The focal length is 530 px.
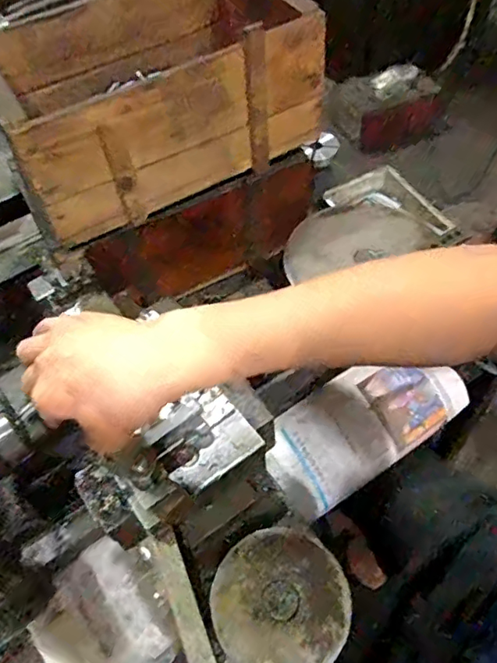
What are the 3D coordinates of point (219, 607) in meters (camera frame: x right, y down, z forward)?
(-0.021, 0.199, 0.388)

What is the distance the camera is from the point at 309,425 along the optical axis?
61.8 centimetres

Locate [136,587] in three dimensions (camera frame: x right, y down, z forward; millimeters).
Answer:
(-115, 262, 547)

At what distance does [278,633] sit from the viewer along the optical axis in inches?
14.85

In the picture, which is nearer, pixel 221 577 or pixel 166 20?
pixel 221 577

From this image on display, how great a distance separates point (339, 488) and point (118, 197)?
16.06 inches

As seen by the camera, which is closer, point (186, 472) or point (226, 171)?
point (186, 472)

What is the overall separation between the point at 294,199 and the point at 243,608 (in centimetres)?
52.6

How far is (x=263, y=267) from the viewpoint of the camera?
76.7 cm

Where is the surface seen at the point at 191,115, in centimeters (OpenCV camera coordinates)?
(-6.2, -23.3, 57.5)

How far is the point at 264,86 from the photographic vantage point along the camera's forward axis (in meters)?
0.591

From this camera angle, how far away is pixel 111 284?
2.227 feet

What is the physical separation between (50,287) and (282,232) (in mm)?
332

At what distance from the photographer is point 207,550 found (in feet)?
1.407

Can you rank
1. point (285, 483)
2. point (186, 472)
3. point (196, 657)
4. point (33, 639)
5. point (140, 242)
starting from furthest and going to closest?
point (140, 242)
point (285, 483)
point (33, 639)
point (186, 472)
point (196, 657)

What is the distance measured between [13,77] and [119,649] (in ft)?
2.216

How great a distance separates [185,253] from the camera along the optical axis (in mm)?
709

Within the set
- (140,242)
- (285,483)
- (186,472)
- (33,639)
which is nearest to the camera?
(186,472)

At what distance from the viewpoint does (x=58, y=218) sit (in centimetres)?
57.0

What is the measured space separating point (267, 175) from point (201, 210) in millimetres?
96

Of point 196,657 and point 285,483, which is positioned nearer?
point 196,657

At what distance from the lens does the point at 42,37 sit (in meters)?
0.658

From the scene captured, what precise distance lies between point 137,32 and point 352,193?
0.388m
